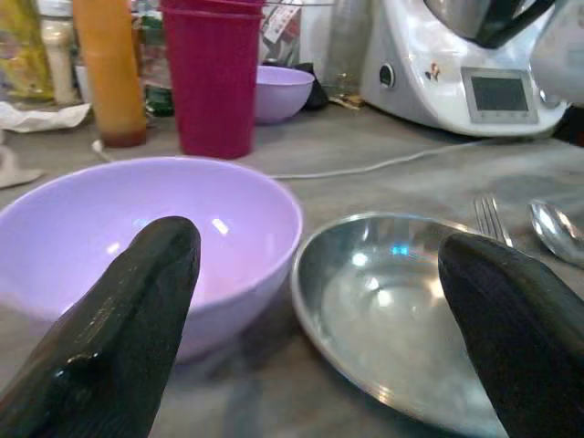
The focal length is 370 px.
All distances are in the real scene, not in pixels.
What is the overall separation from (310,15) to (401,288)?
1.700 feet

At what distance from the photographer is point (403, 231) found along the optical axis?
0.250m

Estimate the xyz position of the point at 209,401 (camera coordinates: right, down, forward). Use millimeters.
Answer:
(-39, 82, 167)

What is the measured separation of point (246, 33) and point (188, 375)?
11.97 inches

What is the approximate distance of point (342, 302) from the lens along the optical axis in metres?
0.216

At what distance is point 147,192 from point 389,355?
0.167 meters

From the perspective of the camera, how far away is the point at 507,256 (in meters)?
0.078

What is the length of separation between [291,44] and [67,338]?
62.8 cm

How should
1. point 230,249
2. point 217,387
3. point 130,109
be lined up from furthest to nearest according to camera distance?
1. point 130,109
2. point 230,249
3. point 217,387

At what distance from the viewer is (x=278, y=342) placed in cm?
19.7

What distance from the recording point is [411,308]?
8.70 inches

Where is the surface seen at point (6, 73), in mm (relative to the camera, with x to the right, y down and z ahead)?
(-369, -189, 474)

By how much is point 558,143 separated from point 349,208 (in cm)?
44.3

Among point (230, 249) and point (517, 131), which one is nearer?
point (230, 249)

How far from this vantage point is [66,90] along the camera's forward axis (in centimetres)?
48.8

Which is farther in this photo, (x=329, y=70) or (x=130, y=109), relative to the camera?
(x=329, y=70)

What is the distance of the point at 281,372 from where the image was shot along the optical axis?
0.599 feet

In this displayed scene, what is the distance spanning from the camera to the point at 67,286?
17.8 cm

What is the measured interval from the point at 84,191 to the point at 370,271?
0.174m

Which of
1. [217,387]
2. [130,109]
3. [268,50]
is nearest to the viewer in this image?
[217,387]

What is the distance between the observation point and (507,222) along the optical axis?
0.333 metres

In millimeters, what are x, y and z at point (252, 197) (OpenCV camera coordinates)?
(-26, -14, 223)

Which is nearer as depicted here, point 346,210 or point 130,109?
point 346,210
